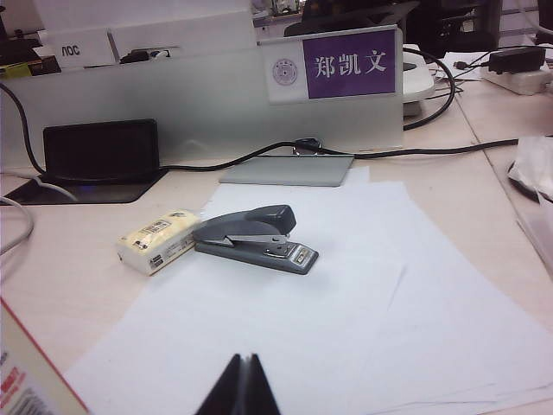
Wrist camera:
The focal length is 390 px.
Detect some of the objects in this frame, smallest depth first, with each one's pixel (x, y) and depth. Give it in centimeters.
1. white paper sheet: [448, 338]; 27.9 cm
2. white paper sheet: [311, 334]; 30.1 cm
3. gray stapler: [258, 236]; 37.6 cm
4. yellow tissue pack: [149, 249]; 39.2 cm
5. purple name plate: [365, 63]; 52.5 cm
6. white paper sheet: [356, 175]; 52.6 cm
7. gray metal plate: [302, 170]; 55.5 cm
8. black wireless charger stand: [117, 162]; 65.6 cm
9. white power strip: [525, 83]; 69.9 cm
10. black power adapter: [530, 59]; 70.3 cm
11. white AOC box: [91, 47]; 83.5 cm
12. white paper sheet: [449, 59]; 103.2 cm

